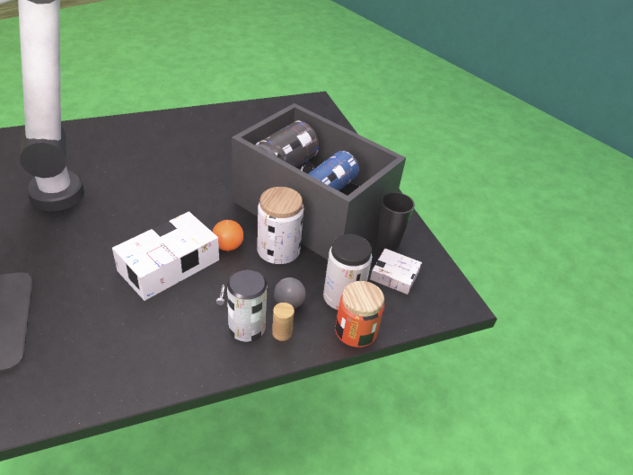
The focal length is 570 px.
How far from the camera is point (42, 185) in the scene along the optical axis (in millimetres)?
1186

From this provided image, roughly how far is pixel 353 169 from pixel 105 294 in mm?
544

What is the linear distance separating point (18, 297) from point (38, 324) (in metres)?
0.072

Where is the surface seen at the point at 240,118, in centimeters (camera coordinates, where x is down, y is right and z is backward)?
(-32.1, -20.7, -154.3)

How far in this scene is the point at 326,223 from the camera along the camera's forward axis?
1116 millimetres

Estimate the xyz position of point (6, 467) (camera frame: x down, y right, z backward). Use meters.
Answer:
(0.633, -0.852, -1.545)

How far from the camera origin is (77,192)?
1.218 meters

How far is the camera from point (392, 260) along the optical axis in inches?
45.09

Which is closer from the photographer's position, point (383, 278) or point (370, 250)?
point (370, 250)

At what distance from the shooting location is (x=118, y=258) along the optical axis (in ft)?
3.451

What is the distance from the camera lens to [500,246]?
2.397m

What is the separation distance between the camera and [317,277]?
1134 mm

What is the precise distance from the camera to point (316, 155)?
1.313 meters

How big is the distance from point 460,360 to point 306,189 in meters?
1.110

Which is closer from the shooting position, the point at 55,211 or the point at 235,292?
the point at 235,292

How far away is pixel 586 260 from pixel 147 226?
189.5 cm

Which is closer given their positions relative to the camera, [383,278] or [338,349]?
[338,349]
